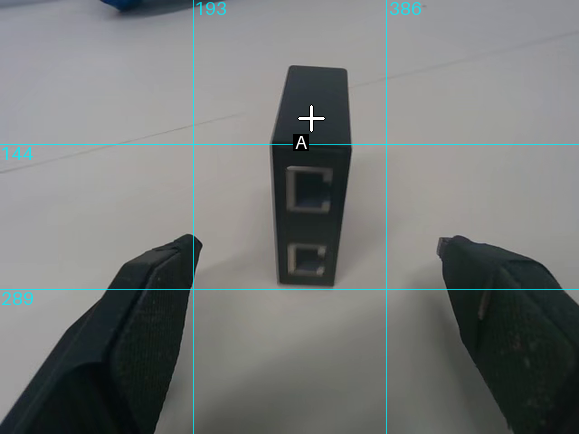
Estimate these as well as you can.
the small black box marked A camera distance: 92mm
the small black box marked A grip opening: 19mm
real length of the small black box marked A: 71mm
